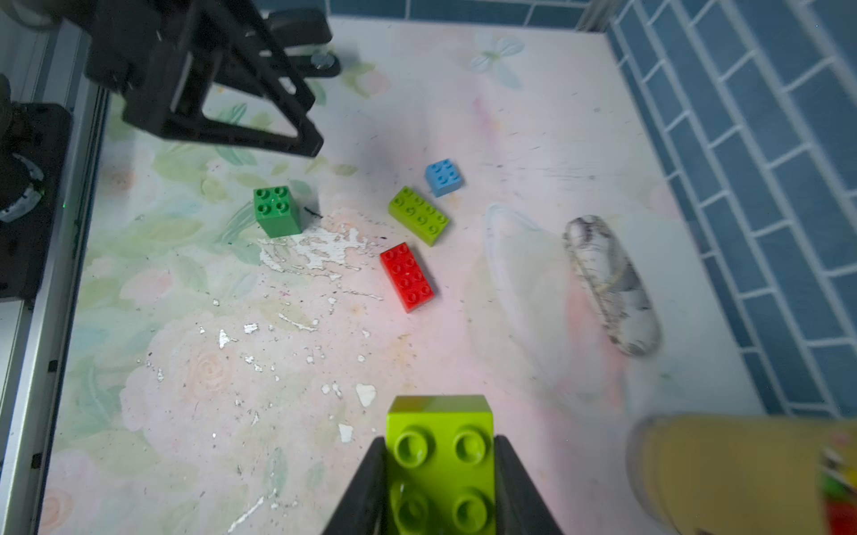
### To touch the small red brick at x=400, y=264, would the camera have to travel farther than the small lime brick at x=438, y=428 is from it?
yes

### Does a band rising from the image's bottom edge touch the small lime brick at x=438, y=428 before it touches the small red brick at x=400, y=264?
yes

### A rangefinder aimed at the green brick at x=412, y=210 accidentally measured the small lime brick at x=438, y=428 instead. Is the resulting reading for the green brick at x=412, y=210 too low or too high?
too low

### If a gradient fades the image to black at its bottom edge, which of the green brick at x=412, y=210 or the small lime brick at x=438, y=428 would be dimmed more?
the small lime brick

